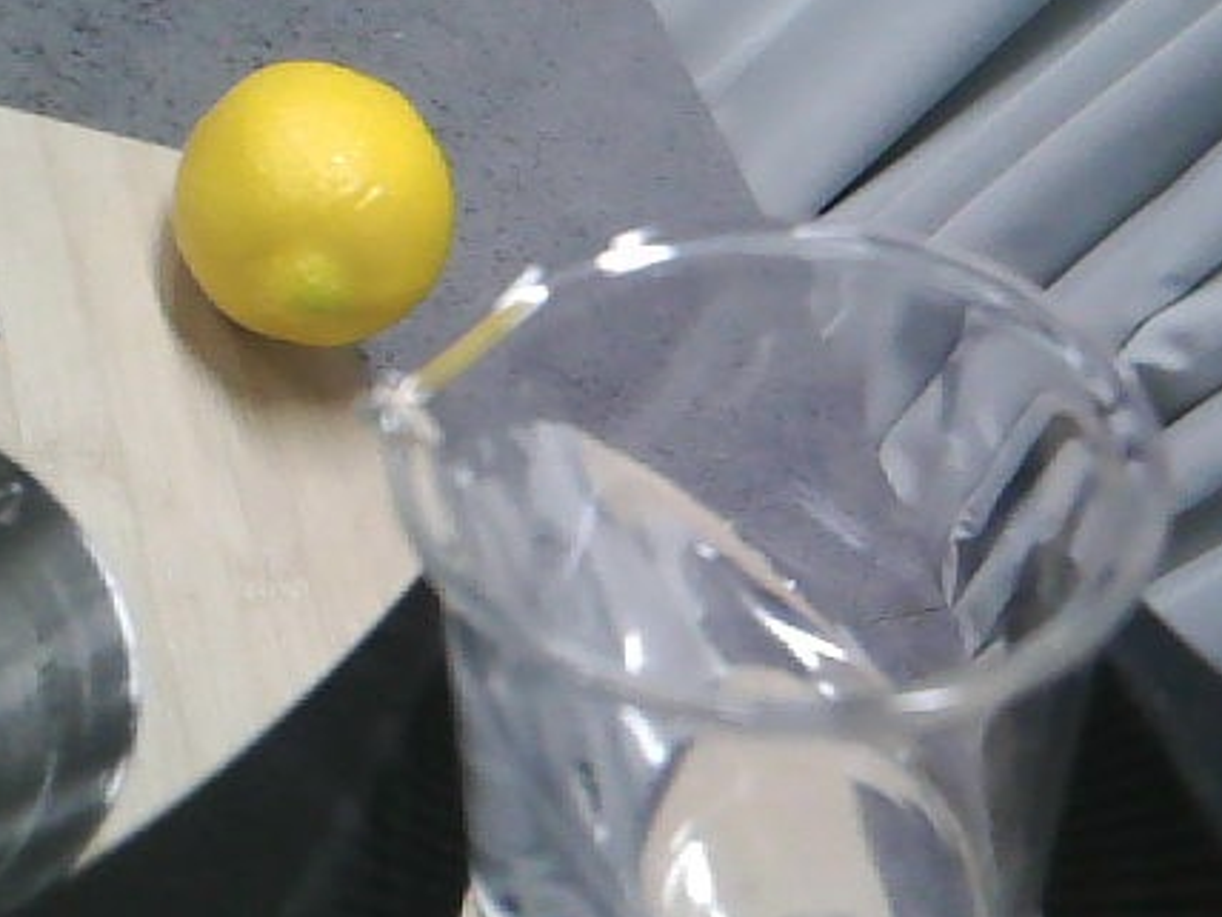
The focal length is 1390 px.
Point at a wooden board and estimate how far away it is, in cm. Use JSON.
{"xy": [209, 449], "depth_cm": 32.4}
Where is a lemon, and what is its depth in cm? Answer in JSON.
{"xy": [312, 218], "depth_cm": 31.6}
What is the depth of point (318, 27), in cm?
49.9
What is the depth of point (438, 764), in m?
0.094
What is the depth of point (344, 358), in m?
0.376
